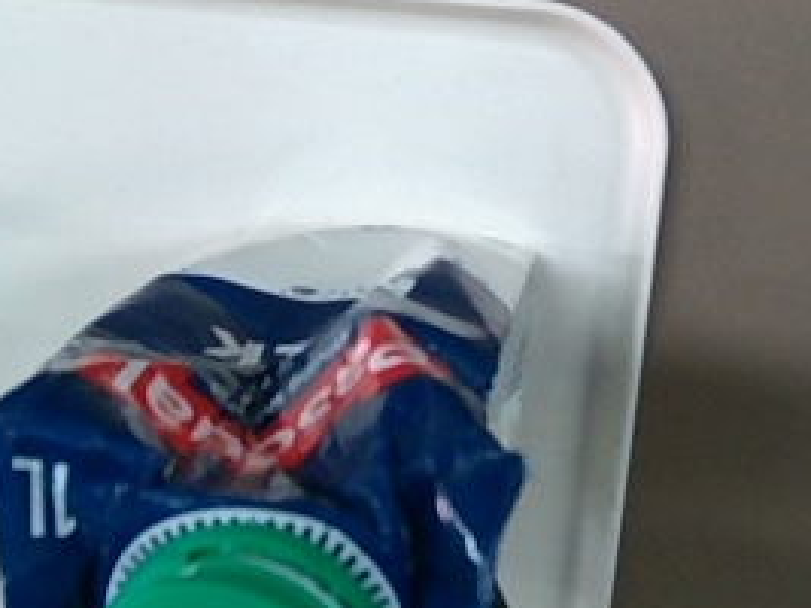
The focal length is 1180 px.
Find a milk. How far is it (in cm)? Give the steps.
Position in the image: (250, 506)
Edge pixels: (4, 597), (492, 570)
Apparent span = sqrt((492 - 4)**2 + (597 - 570)**2) = 489 px
Physical span ~ 4.6 cm
Depth = focal length * physical span / apparent span = 1180 * 4.6 / 489 = 11.1 cm
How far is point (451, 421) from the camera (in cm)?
11.5
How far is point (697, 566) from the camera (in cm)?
29.6
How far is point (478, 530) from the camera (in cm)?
10.9
